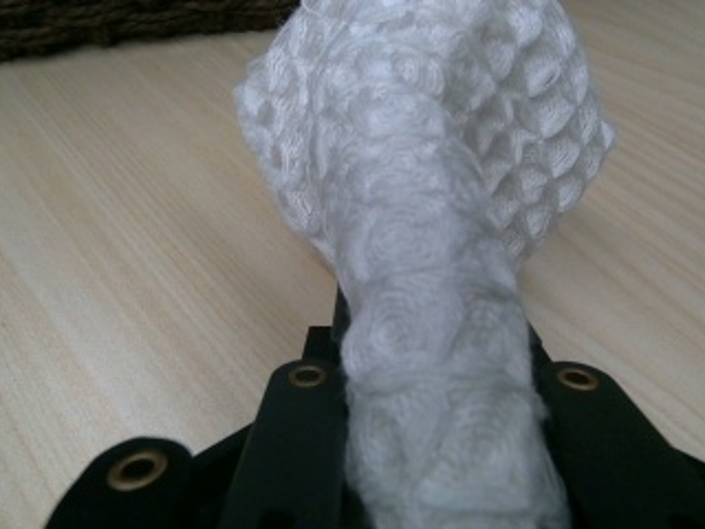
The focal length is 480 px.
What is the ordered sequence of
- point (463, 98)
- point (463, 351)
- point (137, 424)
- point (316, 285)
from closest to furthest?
point (463, 351), point (463, 98), point (137, 424), point (316, 285)

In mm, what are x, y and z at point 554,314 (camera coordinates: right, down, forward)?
(65, 16, 151)

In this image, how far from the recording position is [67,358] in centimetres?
14.6

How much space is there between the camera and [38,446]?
5.27 inches

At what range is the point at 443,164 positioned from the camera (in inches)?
2.98

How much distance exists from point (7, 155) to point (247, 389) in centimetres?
13.7

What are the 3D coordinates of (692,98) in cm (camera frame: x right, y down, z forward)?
(14.6, -7.2, 19.9)

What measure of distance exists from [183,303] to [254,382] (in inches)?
1.42

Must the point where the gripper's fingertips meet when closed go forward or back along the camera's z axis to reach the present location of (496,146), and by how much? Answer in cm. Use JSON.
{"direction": "back", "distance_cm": 1.9}

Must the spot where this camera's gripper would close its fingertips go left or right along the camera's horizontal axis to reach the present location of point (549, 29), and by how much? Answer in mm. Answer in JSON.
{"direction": "right", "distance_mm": 26}

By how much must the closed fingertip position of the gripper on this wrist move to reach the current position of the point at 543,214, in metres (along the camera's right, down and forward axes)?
(0.031, -0.018, -0.005)

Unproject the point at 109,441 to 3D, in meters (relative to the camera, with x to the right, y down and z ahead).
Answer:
(-0.067, 0.049, 0.134)

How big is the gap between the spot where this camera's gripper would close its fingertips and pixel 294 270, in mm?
58

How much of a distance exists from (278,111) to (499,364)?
0.074m

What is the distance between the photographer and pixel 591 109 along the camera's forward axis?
9.9 cm

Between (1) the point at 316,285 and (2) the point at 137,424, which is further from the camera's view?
(1) the point at 316,285

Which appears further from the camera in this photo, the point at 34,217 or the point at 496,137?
the point at 34,217

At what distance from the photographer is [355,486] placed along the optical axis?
0.201 ft

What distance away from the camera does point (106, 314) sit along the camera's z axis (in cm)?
15.4

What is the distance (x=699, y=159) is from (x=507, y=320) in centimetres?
16.9

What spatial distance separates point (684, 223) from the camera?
6.61 inches

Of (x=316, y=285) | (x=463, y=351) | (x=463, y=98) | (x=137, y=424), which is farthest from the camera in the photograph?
(x=316, y=285)

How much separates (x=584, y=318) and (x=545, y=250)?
27mm

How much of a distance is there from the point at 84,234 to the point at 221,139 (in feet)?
0.199

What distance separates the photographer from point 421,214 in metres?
0.073

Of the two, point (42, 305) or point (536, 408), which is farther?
point (42, 305)

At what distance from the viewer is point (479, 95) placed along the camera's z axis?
0.086m
